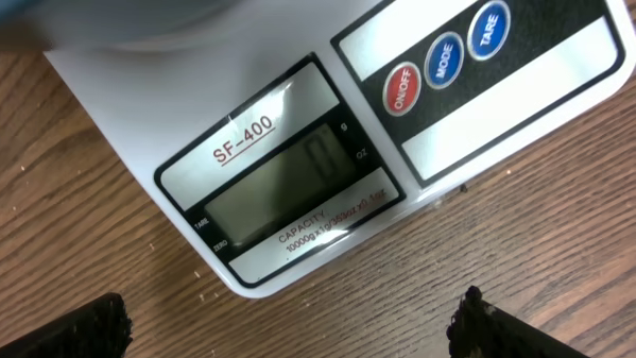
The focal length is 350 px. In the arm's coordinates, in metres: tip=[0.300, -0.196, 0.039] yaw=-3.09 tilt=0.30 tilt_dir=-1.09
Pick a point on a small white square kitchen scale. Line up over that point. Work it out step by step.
Small white square kitchen scale: at (292, 129)
Where the gripper would land: (305, 268)
Offset right in the picture ≈ -0.004 m
Offset up in the picture ≈ 0.050 m
Picture right, in the arm's axes = (cos(yaw), sin(yaw)) = (cos(-3.09), sin(-3.09)) = (-0.999, -0.052)
Picture up, in the arm's axes = (-sin(yaw), cos(yaw)) = (0.052, -0.999)
Move = offset right · picture right + offset up · picture up = -0.004 · (-0.999, -0.052) + 0.050 · (0.052, -0.999) = (0.007, -0.050) m
Goal = tip + move = (0.300, -0.196) + (0.007, -0.050) = (0.307, -0.246) m
Length of the move = √(0.007² + (-0.050)²) = 0.050 m
Lined up already (within 0.02 m)? 0.050 ≥ 0.02, so no
